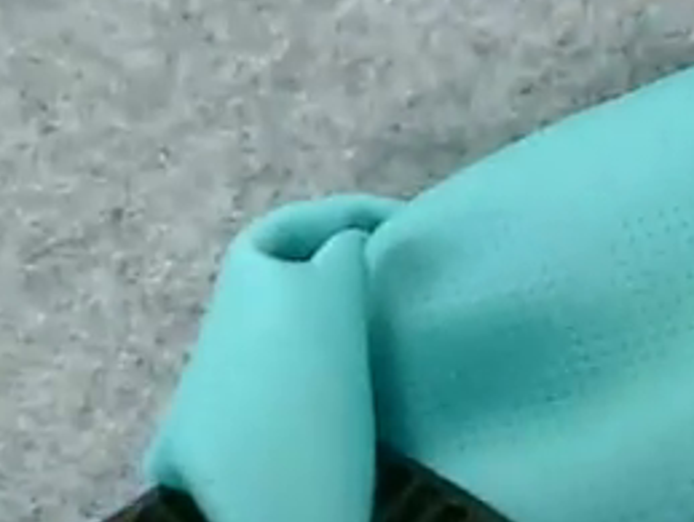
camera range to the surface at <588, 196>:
117 mm.
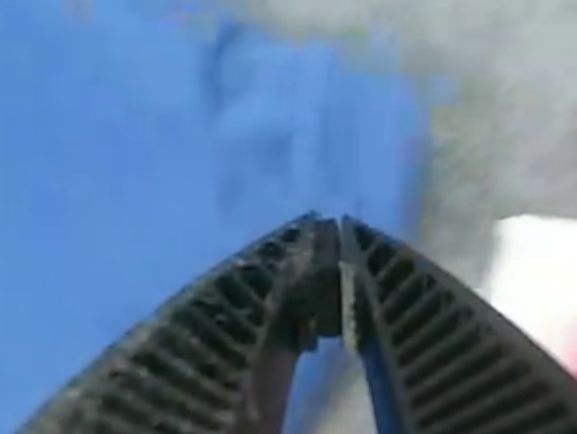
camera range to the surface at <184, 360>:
105 mm.
